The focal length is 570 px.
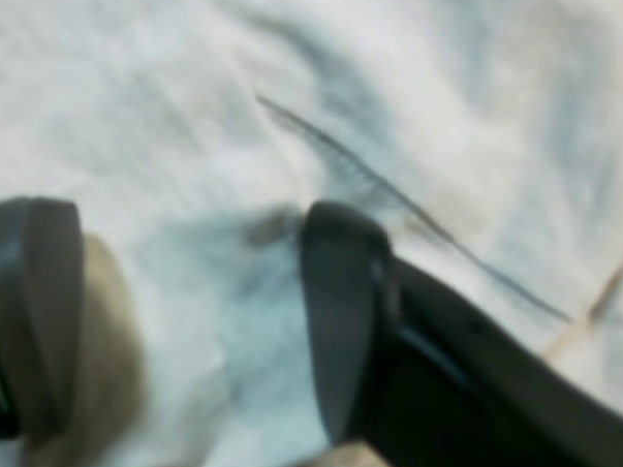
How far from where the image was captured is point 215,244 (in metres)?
0.109

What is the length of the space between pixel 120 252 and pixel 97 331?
0.62 inches

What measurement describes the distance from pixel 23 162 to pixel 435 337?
8.0 cm

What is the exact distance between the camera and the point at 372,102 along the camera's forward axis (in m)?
0.118

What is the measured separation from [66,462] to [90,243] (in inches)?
1.65

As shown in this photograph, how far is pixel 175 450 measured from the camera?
10.0cm

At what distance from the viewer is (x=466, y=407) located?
0.073m

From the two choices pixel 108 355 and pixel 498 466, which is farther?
pixel 108 355

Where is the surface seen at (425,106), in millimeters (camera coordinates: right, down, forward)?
(21, -24, 121)

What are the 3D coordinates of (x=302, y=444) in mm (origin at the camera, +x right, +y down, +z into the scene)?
(-2, 40, 105)

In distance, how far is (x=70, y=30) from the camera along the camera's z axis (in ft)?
0.348

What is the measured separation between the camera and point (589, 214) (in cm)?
12.4

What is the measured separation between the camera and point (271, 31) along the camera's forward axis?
4.59 inches

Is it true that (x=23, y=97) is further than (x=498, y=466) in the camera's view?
Yes

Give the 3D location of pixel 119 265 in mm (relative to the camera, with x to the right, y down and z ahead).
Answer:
(-37, 6, 104)

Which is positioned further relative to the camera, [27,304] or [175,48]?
[175,48]

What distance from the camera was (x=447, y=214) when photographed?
0.119 m

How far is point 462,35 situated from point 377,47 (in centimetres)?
1.8

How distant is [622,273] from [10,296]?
0.386 ft

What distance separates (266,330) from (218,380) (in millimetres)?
13

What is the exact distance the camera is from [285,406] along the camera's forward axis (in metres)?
0.107
